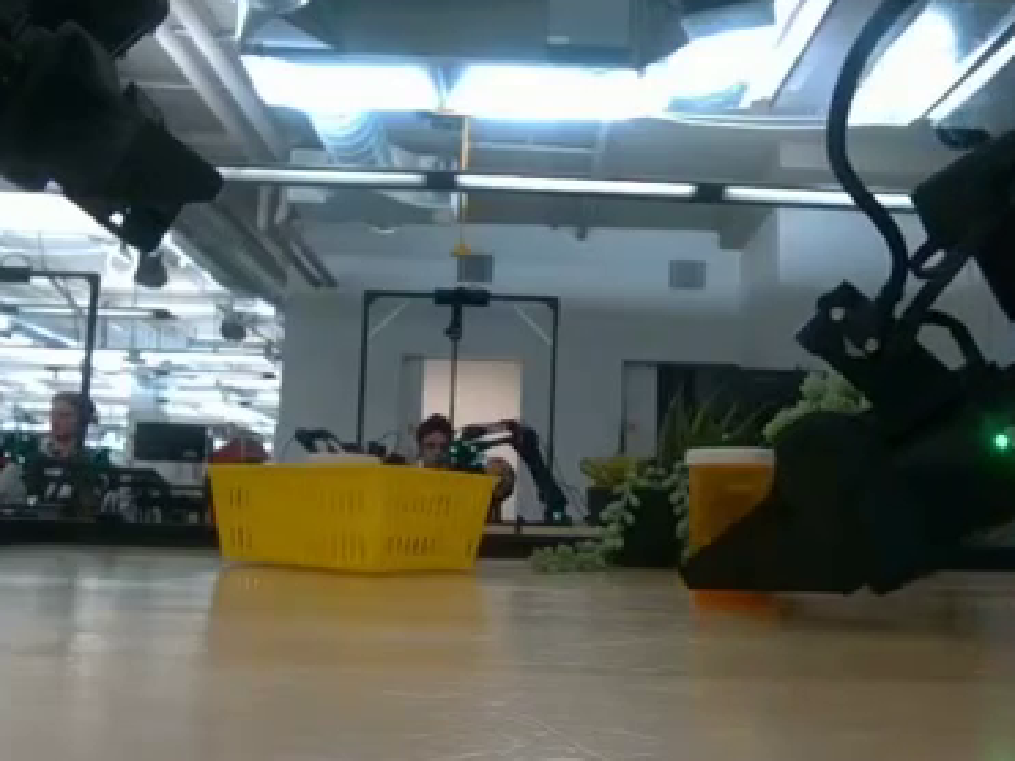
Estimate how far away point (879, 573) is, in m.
0.285
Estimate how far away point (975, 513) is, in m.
0.337
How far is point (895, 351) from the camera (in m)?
0.340
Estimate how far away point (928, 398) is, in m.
0.340
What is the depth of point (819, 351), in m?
0.365
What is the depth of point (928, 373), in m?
0.346
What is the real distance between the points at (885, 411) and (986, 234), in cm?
7.4
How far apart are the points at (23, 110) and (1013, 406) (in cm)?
39.2
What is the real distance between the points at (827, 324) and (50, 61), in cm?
31.9
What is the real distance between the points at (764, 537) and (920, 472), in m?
0.064
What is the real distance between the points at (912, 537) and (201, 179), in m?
0.301
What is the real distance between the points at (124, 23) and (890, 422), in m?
0.378
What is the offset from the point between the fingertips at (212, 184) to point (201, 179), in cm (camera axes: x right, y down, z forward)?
-0.3, -0.1, -0.4
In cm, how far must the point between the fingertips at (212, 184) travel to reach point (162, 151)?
2.2
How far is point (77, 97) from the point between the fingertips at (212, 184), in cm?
6.4
